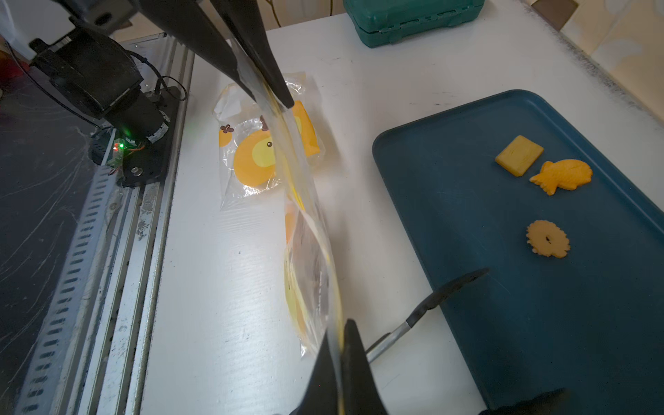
Depth-wise, along the approach, the blue tray @ (554, 323) lies in front of the fingers by 9.3cm.
Laterally, the blue tray @ (554, 323) lies away from the gripper tips by 21.0cm right.
